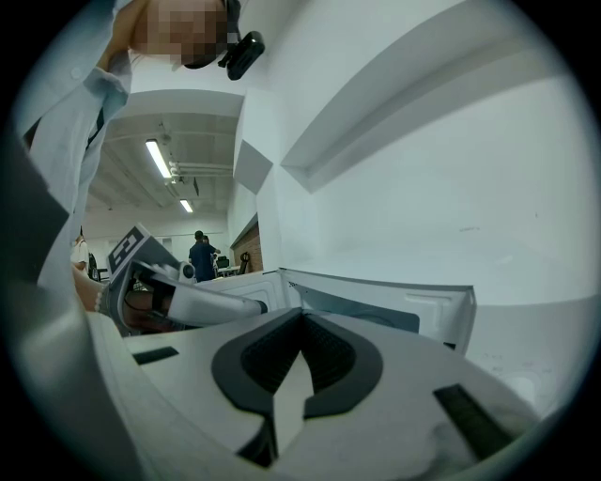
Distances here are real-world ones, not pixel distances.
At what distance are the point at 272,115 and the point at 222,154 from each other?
2.23 meters

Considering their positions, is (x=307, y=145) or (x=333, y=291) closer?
(x=333, y=291)

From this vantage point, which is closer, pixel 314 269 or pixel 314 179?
pixel 314 269

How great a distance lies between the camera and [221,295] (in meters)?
0.08

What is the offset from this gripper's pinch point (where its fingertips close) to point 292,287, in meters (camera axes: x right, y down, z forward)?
(-0.016, 0.065, 0.224)

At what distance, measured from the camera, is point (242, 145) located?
58.8 centimetres

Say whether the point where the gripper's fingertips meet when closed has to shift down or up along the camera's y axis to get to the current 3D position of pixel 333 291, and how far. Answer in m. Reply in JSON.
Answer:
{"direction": "down", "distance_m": 0.024}

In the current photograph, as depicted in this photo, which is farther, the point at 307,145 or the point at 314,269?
the point at 307,145

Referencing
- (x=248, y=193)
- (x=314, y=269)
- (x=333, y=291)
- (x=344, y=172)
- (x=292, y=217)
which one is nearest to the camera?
(x=333, y=291)

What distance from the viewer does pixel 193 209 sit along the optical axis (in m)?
4.01

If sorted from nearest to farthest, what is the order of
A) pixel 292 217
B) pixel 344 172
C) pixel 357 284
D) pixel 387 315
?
pixel 357 284 < pixel 387 315 < pixel 344 172 < pixel 292 217

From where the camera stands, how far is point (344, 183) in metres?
0.51

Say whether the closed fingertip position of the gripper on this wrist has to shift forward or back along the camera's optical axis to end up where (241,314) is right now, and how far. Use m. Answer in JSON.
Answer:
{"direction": "back", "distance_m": 0.030}

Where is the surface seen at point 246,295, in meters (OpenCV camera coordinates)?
(-0.122, 0.125, 0.287)

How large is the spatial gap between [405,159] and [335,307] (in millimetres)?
479

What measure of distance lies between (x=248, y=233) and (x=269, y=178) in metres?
1.63

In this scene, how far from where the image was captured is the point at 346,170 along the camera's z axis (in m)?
0.49

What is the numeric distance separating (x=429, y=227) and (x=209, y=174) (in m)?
3.20

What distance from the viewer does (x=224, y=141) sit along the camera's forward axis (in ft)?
6.33

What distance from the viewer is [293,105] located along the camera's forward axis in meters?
0.48

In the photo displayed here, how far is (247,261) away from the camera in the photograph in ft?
7.33

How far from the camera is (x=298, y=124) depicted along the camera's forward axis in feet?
1.51

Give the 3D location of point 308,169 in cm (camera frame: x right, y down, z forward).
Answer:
(3.2, -35.0, 68.4)

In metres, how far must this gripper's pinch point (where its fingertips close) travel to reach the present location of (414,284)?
0.10

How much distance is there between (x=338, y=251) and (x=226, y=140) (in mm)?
2566

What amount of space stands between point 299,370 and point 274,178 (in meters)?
0.69

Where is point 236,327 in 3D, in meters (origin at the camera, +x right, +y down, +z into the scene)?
(-0.039, 0.053, 0.072)
